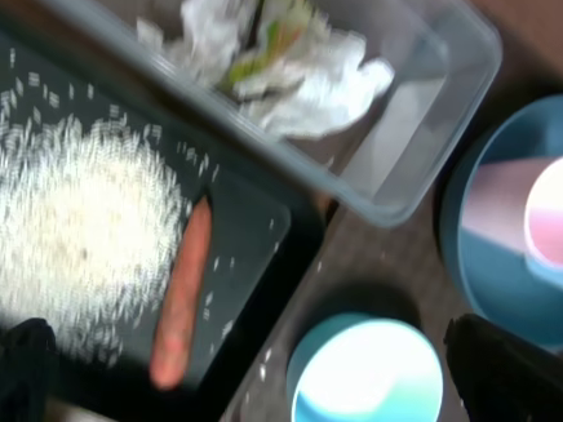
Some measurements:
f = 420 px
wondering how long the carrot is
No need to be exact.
Around 127 mm
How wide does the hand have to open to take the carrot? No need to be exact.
Around 21 mm
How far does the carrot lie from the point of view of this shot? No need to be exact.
Around 280 mm
